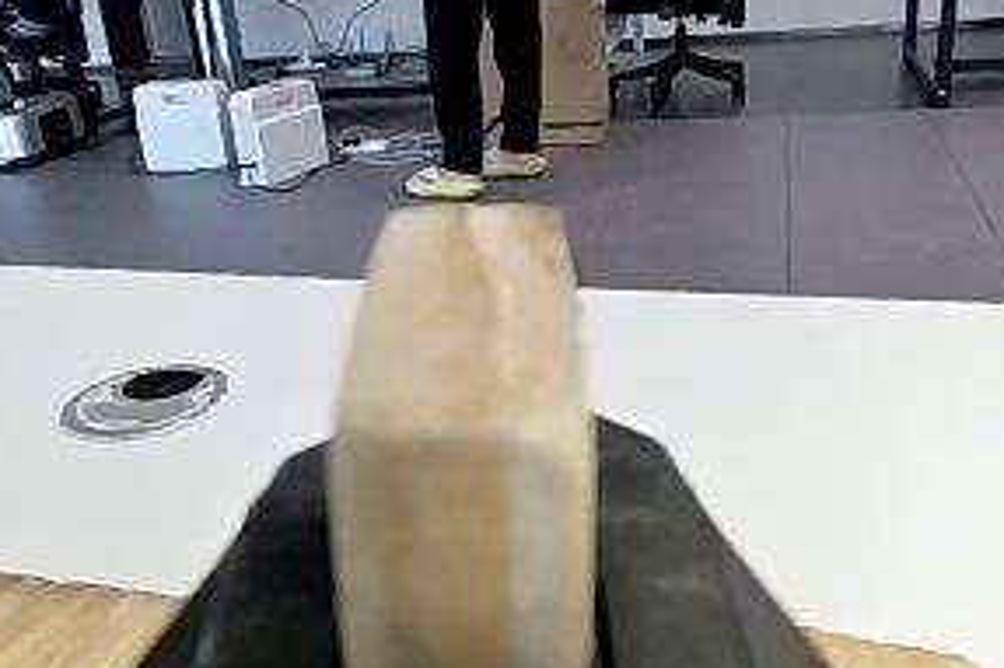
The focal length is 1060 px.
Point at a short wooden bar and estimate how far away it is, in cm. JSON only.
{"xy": [463, 449], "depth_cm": 5.7}
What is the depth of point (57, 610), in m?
0.23
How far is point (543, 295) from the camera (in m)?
0.07
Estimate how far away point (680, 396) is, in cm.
35.0
